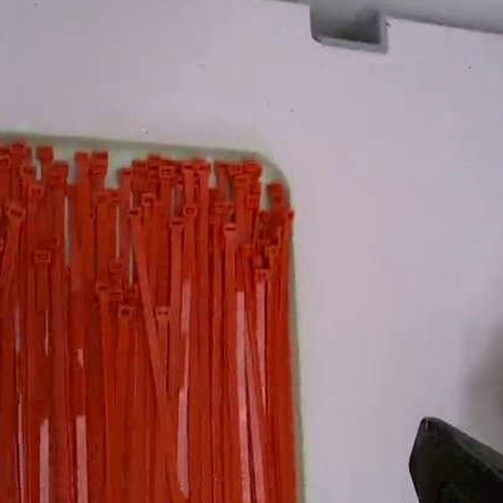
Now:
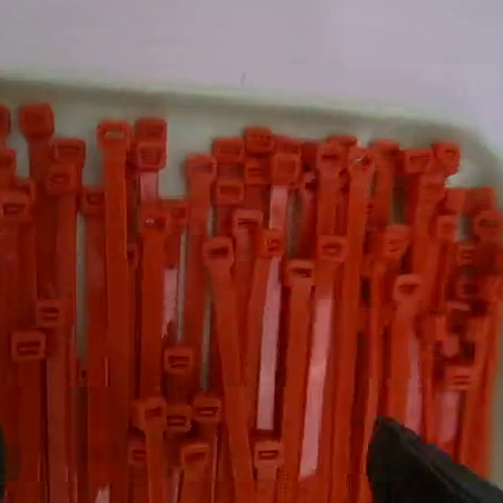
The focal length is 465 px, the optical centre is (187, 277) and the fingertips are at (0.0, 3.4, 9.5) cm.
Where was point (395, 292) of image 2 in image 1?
[224, 232]
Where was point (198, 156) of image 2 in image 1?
[124, 168]
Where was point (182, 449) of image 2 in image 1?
[118, 309]
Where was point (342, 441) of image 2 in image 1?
[203, 310]
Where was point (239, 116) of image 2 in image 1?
[144, 149]
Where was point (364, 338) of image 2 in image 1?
[212, 257]
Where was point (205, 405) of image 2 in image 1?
[130, 288]
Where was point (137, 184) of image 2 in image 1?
[93, 182]
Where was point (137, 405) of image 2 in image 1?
[95, 284]
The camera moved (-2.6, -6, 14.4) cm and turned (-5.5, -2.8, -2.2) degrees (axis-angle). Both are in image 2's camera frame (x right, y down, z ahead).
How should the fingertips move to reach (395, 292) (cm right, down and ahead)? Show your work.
In image 1: (224, 232)
Lens distortion: small
Corrected for the turn = (224, 232) rotated by (5.5, 2.8, 2.2) degrees = (250, 188)
Parallax in x = 250 - 395 = -145 px
Pixels from centre = 250 - 187 = 63 px
Depth = (focal length * move right - pixels from centre * move ahead) / parallax = (465 * (-2.6) - 63 * 14.4) / (-145) = (-1209 - 907.2) / (-145) = -2116.2 / (-145) = 14.6 cm
Right of the camera = (x - centre x) * depth / focal length = (395 - 187) * 14.6 / 465 = 6.5 cm
Down from the camera = (y - centre y) * depth / focal length = (292 - 277) * 14.6 / 465 = 0.5 cm
Offset = (right, down, depth) - fingertips = (6.5, 0.5, 14.6) - (0.0, 3.4, 9.5) = (6.5, -2.9, 5.1) cm
Between the fingers? no
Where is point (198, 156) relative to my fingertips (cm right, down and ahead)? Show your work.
In image 1: (124, 168)
Lens distortion: small
Corrected for the turn = (124, 168) rotated by (5.5, 2.8, 2.2) degrees = (151, 118)
Parallax in x = 151 - 198 = -47 px
Pixels from centre = 151 - 187 = -36 px
Depth = (focal length * move right - pixels from centre * move ahead) / parallax = (465 * (-2.6) - (-36) * 14.4) / (-47) = (-1209 - (-518.4)) / (-47) = -690.6 / (-47) = 14.7 cm
Right of the camera = (x - centre x) * depth / focal length = (198 - 187) * 14.7 / 465 = 0.3 cm
Down from the camera = (y - centre y) * depth / focal length = (156 - 277) * 14.7 / 465 = -3.8 cm
Offset = (right, down, depth) - fingertips = (0.3, -3.8, 14.7) - (0.0, 3.4, 9.5) = (0.3, -7.2, 5.2) cm
Between the fingers? no
